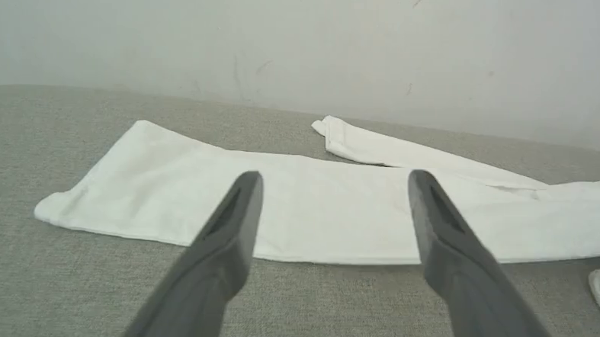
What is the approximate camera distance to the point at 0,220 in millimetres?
252

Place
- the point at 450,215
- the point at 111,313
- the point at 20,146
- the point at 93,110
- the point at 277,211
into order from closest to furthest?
the point at 450,215, the point at 111,313, the point at 277,211, the point at 20,146, the point at 93,110

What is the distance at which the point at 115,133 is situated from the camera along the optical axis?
34.5 centimetres

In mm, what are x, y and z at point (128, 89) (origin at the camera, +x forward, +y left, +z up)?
(572, 248, 115)

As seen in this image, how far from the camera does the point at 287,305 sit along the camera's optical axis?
21.7 cm

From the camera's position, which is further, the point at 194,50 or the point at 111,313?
the point at 194,50

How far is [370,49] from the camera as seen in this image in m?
0.532

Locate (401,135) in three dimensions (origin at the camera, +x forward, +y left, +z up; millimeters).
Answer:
(412, -113, 36)

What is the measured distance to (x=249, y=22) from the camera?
510 millimetres

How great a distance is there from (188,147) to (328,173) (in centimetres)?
11.6

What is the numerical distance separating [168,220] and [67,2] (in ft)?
1.335

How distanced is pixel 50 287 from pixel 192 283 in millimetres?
184

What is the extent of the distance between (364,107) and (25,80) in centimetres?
49.0

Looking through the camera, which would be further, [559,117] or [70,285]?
[559,117]

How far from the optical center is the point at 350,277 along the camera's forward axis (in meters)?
0.233

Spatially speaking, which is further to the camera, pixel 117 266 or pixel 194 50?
pixel 194 50

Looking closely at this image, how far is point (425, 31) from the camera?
513mm

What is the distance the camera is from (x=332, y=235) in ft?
0.845

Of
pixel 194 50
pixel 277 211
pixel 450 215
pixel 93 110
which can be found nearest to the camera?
pixel 450 215

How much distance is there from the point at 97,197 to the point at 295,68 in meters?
0.353

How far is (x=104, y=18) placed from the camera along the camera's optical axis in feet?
1.670

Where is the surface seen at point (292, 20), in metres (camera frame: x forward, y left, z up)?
(0.508, 0.012, 0.202)

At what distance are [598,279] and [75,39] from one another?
0.632m
